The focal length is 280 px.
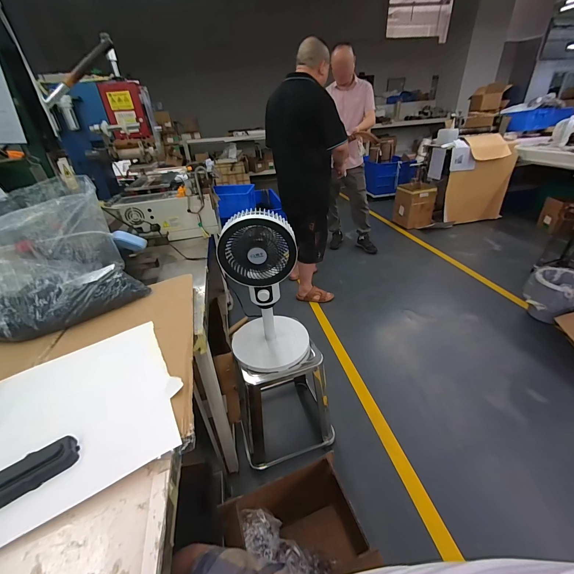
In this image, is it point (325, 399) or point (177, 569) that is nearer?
point (177, 569)

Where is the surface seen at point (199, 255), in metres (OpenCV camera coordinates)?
(-0.396, -0.140, 1.285)

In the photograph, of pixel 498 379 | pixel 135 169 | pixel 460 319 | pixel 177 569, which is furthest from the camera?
pixel 460 319

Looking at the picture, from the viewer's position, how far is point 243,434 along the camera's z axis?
1.160m

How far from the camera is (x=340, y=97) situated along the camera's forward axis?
2.311m

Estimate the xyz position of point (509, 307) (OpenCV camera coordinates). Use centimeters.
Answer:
(150.9, 14.1, 192.5)

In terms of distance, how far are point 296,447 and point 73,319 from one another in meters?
1.019

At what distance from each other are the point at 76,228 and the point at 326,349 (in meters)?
1.334

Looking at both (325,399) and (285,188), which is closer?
(325,399)

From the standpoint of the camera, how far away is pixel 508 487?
1.108 metres

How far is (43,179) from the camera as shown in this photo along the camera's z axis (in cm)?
81.1

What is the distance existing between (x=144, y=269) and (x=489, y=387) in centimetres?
161.9

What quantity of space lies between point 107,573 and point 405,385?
56.60 inches

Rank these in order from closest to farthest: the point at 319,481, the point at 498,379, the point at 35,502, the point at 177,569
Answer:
1. the point at 35,502
2. the point at 177,569
3. the point at 319,481
4. the point at 498,379

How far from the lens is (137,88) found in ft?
4.698

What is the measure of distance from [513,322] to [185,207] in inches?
82.91

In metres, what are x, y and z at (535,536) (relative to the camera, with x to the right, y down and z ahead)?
(0.883, 0.886, 1.009)

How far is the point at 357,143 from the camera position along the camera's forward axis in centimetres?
220.6

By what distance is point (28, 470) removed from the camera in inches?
16.37

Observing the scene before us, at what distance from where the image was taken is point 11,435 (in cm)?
47.4

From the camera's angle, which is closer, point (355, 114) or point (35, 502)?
point (35, 502)

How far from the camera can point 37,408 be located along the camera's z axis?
51.7cm

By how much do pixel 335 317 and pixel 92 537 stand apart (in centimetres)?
211.8
